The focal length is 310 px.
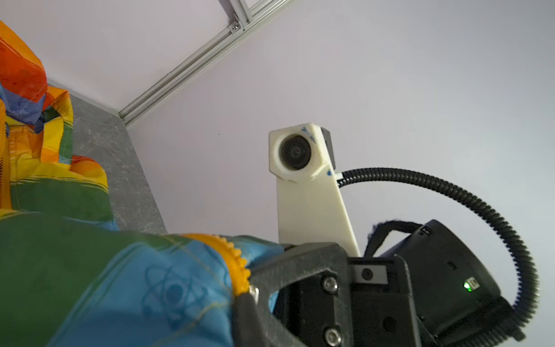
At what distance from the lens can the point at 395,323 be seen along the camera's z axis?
0.155 metres

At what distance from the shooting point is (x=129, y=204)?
0.580 m

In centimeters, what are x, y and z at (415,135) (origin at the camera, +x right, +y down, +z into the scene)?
(27.1, -7.8, 68.3)

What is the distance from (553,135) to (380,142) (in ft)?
0.936

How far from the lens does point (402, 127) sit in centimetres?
68.7

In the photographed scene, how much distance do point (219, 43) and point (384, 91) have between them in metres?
0.397

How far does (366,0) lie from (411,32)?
121 millimetres

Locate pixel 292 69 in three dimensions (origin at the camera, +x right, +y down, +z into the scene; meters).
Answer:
(0.031, -0.232, 0.729)

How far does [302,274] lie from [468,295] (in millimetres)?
121

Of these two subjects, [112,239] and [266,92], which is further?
[266,92]

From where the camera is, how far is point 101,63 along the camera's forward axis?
598 mm

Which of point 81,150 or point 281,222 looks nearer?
point 281,222

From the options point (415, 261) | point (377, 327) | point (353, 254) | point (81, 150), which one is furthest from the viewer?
point (81, 150)

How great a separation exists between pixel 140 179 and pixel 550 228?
0.778 m

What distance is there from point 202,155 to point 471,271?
608 mm

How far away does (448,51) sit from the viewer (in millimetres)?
691

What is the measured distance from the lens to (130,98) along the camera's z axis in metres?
0.743

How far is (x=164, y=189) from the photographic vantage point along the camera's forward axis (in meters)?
0.732

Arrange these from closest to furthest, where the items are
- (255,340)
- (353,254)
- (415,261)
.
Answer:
(255,340) → (353,254) → (415,261)

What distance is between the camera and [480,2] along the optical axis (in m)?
0.693

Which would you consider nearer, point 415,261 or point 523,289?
point 523,289

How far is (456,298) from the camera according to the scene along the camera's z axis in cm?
20.8

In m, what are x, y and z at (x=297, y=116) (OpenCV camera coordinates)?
(0.041, -0.125, 0.719)
